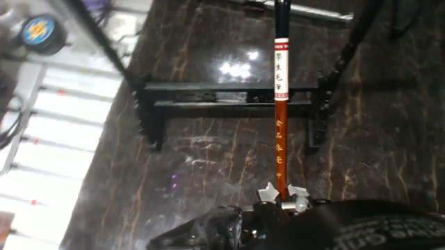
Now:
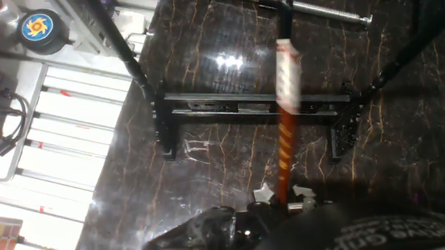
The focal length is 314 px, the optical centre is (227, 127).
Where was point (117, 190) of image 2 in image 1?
[105, 182]
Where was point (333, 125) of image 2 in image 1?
[309, 116]
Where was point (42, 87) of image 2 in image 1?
[40, 87]
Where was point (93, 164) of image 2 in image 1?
[83, 157]
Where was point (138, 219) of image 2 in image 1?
[123, 209]
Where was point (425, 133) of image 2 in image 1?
[403, 124]
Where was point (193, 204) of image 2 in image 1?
[176, 194]
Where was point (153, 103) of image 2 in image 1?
[135, 92]
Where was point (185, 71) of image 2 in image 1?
[173, 69]
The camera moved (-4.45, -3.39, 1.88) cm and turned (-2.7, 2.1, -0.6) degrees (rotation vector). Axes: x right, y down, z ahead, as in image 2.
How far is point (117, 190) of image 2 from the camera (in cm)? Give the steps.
Same point in image 1: (105, 182)
Lens distortion: small
With the camera's turn undone = (105, 182) rotated by (2.7, -2.1, 0.6) degrees = (92, 166)
Disparity in x = 92 - 117 = -25 px
Pixels from centre = 92 - 227 = -135 px
Depth = (focal length * move right - pixels from centre * move ahead) / disparity = (314 * (-4.45) - (-135) * 1.88) / (-25) = (-1397.3 - (-253.8)) / (-25) = -1143.5 / (-25) = 45.7 cm
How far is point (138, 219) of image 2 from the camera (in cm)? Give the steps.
Same point in image 1: (123, 209)
Lens distortion: small
With the camera's turn undone = (123, 209) rotated by (2.7, -2.1, 0.6) degrees = (111, 193)
Disparity in x = 111 - 138 = -27 px
Pixels from centre = 111 - 227 = -116 px
Depth = (focal length * move right - pixels from centre * move ahead) / disparity = (314 * (-4.45) - (-116) * 1.88) / (-27) = (-1397.3 - (-218.08)) / (-27) = -1179.22 / (-27) = 43.7 cm
